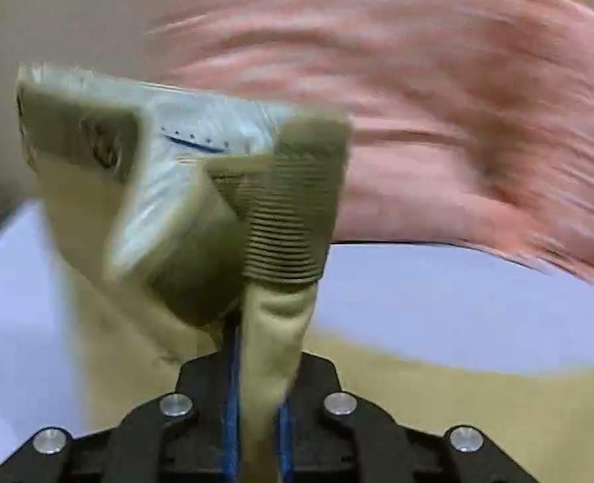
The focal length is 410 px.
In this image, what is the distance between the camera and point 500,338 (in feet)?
1.164

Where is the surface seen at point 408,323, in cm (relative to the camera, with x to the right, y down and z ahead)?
(10.2, 7.5, 36.1)

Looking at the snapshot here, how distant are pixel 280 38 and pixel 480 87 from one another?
0.962ft

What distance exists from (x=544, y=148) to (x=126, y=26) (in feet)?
2.070

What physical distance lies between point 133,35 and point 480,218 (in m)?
0.551

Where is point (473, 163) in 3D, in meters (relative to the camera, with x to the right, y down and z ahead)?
(0.256, -0.110, 0.550)

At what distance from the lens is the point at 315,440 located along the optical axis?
0.075m

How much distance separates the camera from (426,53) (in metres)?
0.462

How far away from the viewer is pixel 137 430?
67 mm

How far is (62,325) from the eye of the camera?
294 mm

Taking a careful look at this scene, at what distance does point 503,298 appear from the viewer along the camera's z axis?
0.409 m

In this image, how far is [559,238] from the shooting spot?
0.486 metres

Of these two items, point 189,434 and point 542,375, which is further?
point 542,375

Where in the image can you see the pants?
[195,217]

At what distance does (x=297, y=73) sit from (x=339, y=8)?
0.098m

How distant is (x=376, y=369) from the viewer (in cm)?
30.6

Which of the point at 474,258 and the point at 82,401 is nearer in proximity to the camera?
the point at 82,401

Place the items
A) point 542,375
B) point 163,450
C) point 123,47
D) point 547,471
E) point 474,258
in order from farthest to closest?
point 123,47
point 474,258
point 542,375
point 547,471
point 163,450
